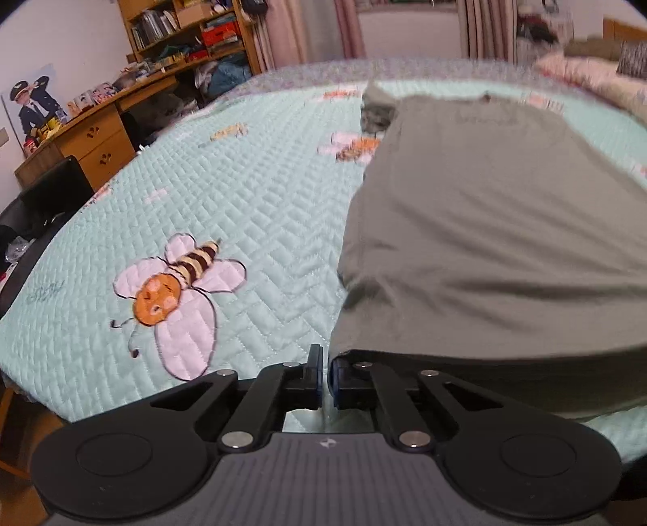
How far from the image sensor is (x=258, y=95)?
0.834 meters

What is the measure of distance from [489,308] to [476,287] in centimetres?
2.1

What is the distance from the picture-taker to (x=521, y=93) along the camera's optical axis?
2.032 ft

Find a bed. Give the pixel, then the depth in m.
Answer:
(251, 211), 0.333 m

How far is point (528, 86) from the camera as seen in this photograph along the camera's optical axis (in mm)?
708

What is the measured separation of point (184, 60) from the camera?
1.587 m

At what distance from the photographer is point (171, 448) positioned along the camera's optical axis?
5.2cm

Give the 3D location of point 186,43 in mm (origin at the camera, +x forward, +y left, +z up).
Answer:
(1600, 1088, 1820)

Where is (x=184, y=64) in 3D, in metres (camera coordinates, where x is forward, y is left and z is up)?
(1.525, 0.988, 1.483)

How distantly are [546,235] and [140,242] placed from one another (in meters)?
0.457

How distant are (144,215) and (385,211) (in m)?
0.344

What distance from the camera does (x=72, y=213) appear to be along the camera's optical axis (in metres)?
0.869

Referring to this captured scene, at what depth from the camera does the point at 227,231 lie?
0.311 meters

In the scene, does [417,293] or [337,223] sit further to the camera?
[337,223]

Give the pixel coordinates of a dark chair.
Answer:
(48, 198)

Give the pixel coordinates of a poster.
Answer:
[34, 99]

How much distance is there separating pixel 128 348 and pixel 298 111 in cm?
59.5

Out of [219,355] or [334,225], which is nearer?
[219,355]

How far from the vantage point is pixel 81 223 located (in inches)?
17.05
